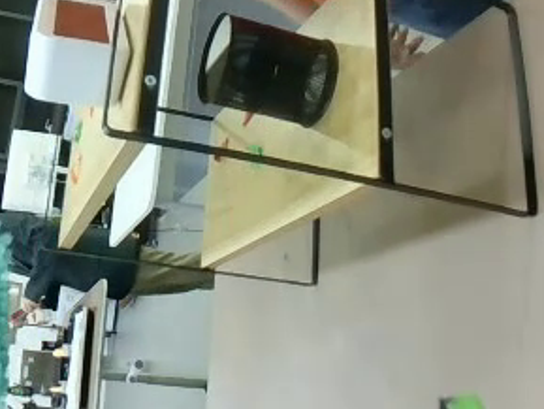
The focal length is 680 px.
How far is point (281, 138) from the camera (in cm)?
65.6
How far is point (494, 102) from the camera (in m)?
0.60
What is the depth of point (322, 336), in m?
0.85
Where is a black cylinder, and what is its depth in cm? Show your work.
Location: (260, 68)
Edges: (204, 55), (334, 87)
Size in pixels = √((334 - 204)² + (87 - 55)²) = 134 px
Real size ≈ 11.6 cm
Distance from the camera = focal length · real size / size in pixels = 680 · 11.6 / 134 = 58.9 cm
